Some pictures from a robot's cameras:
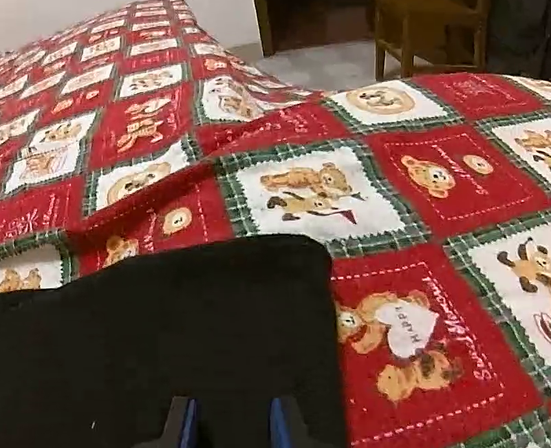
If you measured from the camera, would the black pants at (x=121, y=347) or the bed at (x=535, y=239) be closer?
the black pants
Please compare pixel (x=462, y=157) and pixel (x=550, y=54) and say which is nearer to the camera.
pixel (x=462, y=157)
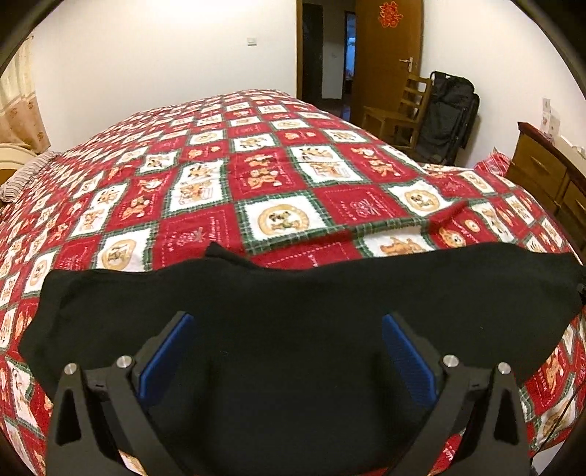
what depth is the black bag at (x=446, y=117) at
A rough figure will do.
109 centimetres
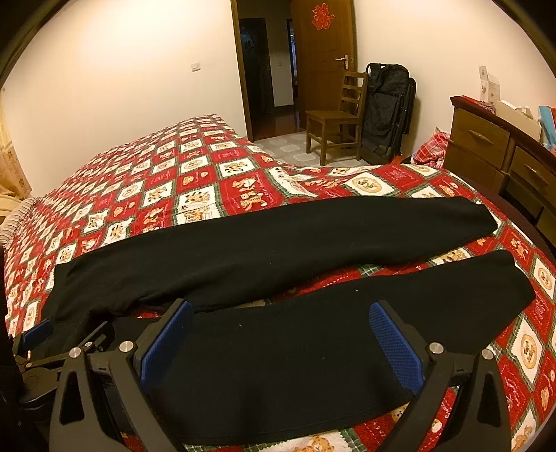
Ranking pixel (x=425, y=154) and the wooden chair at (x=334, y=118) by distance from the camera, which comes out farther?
the wooden chair at (x=334, y=118)
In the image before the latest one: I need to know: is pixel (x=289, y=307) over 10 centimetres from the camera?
yes
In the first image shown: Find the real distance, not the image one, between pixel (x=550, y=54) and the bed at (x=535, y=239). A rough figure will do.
139 centimetres
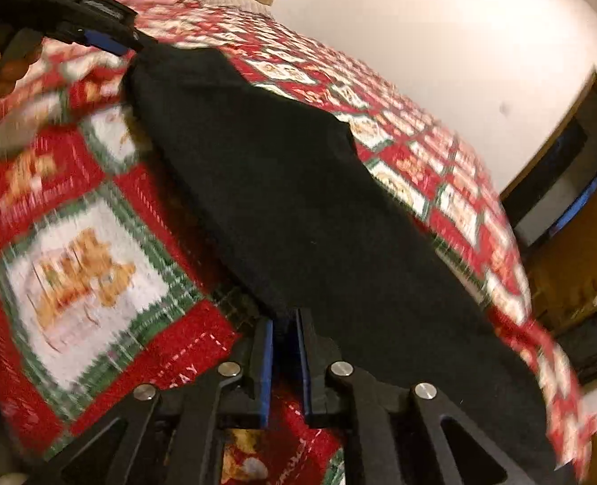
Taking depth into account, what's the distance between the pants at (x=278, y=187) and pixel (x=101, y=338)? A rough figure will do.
13 centimetres
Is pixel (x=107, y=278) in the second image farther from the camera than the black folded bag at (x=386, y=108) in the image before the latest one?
no
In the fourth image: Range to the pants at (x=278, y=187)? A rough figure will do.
17 centimetres
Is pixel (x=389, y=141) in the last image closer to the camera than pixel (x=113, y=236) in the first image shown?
no
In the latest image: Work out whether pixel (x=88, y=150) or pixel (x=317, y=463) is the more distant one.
pixel (x=88, y=150)
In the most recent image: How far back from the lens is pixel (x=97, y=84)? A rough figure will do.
17 centimetres
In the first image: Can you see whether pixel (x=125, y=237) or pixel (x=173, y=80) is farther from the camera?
pixel (x=173, y=80)
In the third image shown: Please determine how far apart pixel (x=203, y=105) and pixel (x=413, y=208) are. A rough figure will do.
215 centimetres
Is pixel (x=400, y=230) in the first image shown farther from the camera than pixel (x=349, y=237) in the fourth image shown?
yes
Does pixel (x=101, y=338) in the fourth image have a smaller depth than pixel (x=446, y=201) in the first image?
yes
